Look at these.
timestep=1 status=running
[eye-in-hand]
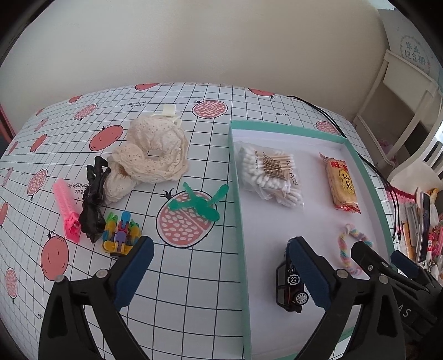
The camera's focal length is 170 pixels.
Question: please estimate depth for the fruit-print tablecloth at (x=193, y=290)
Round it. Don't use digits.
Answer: six inches

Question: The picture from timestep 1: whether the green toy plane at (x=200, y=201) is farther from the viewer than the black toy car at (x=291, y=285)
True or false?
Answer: true

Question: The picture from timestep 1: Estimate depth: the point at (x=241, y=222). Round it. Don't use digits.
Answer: six inches

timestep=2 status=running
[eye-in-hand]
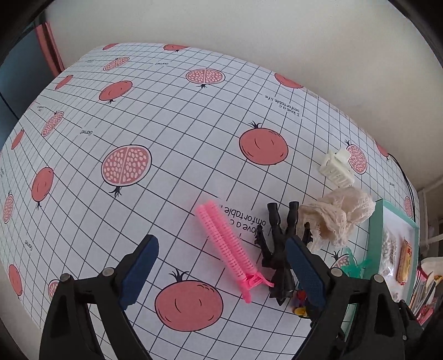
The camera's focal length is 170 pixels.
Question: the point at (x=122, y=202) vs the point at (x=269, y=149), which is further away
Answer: the point at (x=269, y=149)

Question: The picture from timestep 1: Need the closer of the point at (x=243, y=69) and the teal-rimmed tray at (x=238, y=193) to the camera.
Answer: the teal-rimmed tray at (x=238, y=193)

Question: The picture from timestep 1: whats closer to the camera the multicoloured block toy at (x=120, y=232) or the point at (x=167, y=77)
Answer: the multicoloured block toy at (x=120, y=232)

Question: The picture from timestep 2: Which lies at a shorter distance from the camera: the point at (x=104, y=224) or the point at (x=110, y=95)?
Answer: the point at (x=104, y=224)

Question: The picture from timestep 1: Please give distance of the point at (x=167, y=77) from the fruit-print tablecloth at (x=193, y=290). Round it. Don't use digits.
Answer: twenty-one inches

